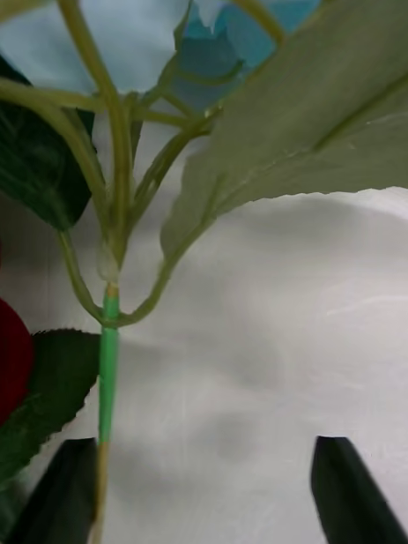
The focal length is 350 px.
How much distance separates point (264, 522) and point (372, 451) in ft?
0.159

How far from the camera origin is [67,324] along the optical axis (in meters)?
0.106

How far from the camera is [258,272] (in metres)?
0.111

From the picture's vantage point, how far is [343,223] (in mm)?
113

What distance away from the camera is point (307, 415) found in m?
0.123

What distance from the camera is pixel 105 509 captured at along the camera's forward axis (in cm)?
11.7

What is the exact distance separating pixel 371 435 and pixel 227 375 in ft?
0.203

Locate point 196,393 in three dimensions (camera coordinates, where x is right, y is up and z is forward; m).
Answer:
(-0.002, -0.041, 0.115)

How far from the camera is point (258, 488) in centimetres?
12.4

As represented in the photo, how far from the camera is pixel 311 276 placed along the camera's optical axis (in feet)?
0.376

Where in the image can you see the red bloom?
[3, 354]

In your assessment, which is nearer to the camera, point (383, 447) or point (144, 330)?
point (144, 330)

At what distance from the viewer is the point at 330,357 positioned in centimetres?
12.0

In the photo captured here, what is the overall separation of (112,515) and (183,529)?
1.04 inches

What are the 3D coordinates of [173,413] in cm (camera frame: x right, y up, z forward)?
(-1.0, -4.8, 11.5)

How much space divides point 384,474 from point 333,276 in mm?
83
